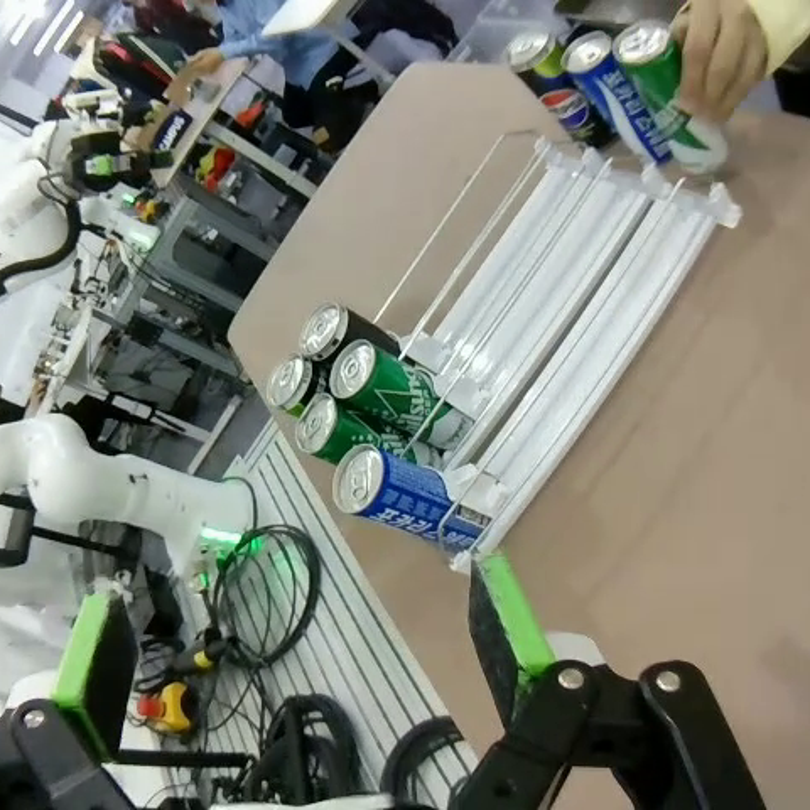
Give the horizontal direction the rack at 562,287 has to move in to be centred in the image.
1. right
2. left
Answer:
2.
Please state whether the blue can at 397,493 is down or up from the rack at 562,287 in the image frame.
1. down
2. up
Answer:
1.
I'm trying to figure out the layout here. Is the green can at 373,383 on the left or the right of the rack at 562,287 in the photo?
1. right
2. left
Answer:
2.
